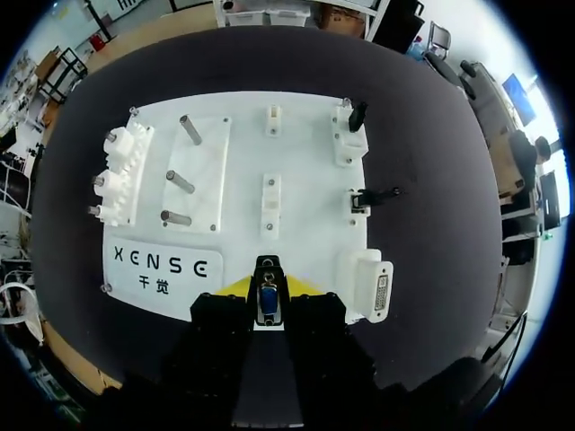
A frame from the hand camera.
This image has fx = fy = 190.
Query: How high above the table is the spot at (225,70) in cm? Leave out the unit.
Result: 0.0
